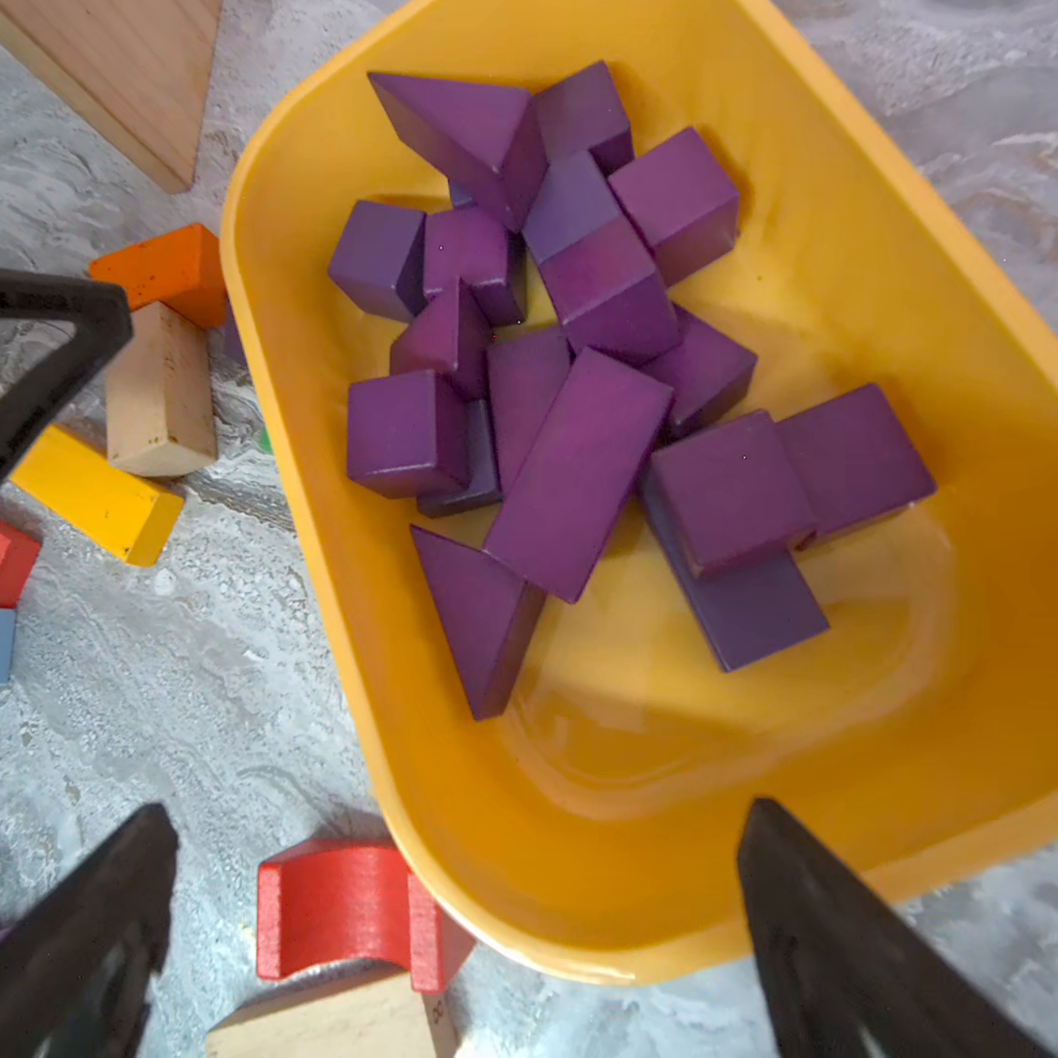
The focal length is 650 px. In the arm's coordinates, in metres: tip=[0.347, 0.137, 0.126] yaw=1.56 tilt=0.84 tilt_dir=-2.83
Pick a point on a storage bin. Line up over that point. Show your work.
Storage bin: pixel (1014, 311)
Where the gripper would land: (567, 771)
Offset right in the picture ≈ 0.102 m
Offset up in the picture ≈ 0.087 m
Picture right, in the arm's axes = (cos(yaw), sin(yaw)) = (cos(1.56), sin(1.56)) = (0.011, 1.000)
Picture up, in the arm's axes = (-sin(yaw), cos(yaw)) = (-1.000, 0.011)
Move = offset right * picture right + offset up * picture up = 0.102 * (0.011, 1.000) + 0.087 * (-1.000, 0.011) = (-0.086, 0.103) m
Goal = tip + move = (0.347, 0.137) + (-0.086, 0.103) = (0.261, 0.240) m
Length of the move = sqrt((-0.086)^2 + 0.103^2) = 0.134 m
Lined up already (within 0.02 m)? 0.134 >= 0.02, so no
